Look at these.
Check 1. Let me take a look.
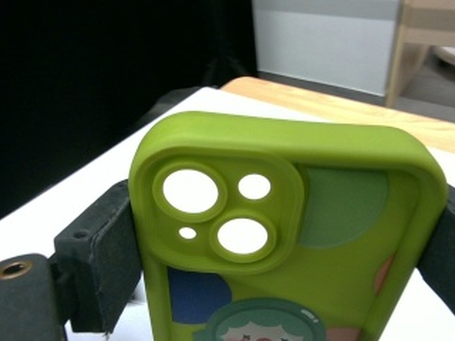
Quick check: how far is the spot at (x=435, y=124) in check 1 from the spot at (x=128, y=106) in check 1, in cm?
120.8 cm

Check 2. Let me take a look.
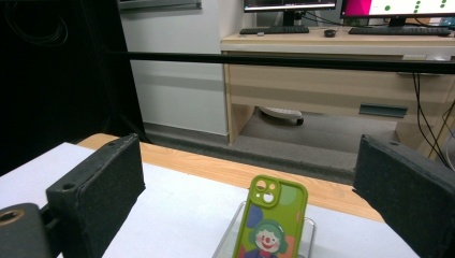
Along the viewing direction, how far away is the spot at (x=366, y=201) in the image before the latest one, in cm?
7.2 cm

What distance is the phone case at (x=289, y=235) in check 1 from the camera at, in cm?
7.5 cm

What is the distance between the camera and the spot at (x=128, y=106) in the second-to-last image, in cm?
136.3 cm

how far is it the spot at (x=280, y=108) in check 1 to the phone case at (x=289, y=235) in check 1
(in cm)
42.1 cm

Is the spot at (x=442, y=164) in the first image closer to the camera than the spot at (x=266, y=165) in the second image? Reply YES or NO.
YES

